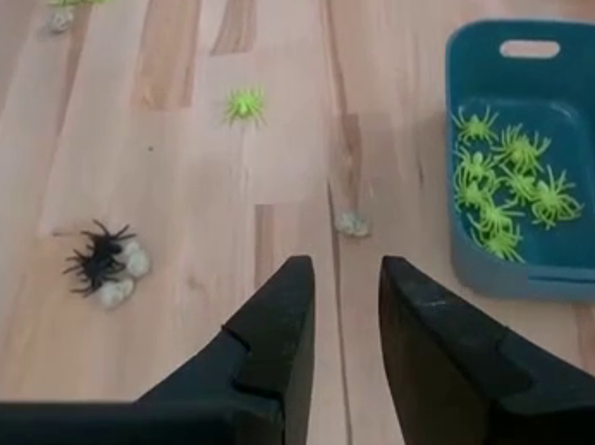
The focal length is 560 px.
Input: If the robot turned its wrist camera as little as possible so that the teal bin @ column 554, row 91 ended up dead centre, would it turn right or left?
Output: right
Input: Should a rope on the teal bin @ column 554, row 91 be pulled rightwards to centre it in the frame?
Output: no
